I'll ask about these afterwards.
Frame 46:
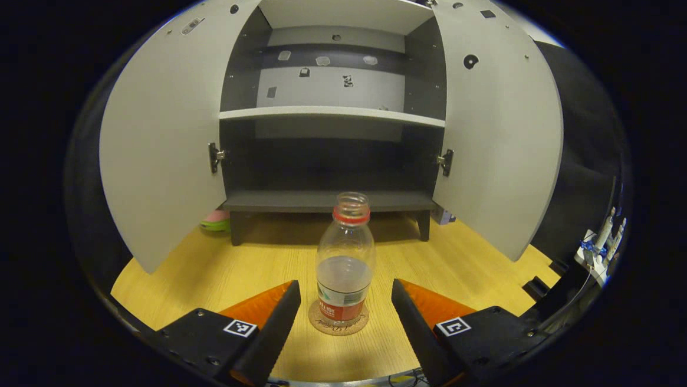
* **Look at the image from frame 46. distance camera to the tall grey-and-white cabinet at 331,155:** 55.5 cm.
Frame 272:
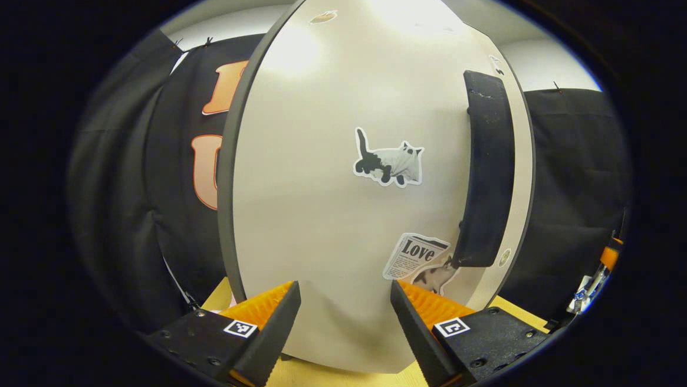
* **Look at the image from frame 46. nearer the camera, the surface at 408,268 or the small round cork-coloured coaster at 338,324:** The small round cork-coloured coaster at 338,324.
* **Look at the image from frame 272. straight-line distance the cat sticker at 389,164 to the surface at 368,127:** 3.7 cm.
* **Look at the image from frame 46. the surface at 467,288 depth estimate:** 26.6 cm.
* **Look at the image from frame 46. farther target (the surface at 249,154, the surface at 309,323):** The surface at 249,154.
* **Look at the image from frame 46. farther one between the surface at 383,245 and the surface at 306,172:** The surface at 306,172.
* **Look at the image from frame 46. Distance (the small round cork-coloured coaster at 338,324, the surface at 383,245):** 24.2 cm.
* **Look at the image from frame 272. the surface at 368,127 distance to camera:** 13.4 cm.
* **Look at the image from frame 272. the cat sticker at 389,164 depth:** 13.8 cm.
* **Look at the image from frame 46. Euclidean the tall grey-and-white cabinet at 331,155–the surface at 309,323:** 48.8 cm.
